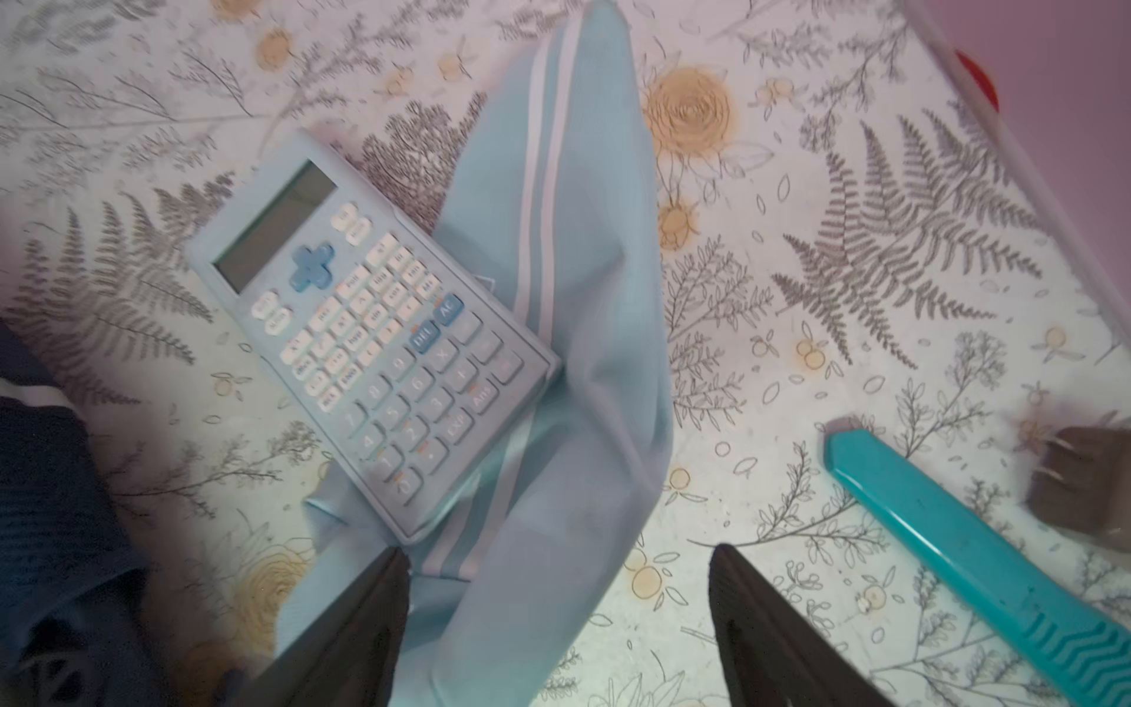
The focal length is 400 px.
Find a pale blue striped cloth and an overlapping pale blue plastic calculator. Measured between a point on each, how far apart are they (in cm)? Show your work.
Pale blue striped cloth: at (548, 219), depth ≈ 14.5 cm
Overlapping pale blue plastic calculator: at (410, 364), depth ≈ 15.3 cm
Offset across the image ≈ 7.3 cm
Depth offset = 15.3 - 14.5 = 0.8 cm
Straight-line distance = √(offset across the image² + depth offset²) = √(7.3² + 0.8²) = 7.3 cm
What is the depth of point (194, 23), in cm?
20.9
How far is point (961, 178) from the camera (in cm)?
18.7
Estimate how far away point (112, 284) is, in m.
0.192
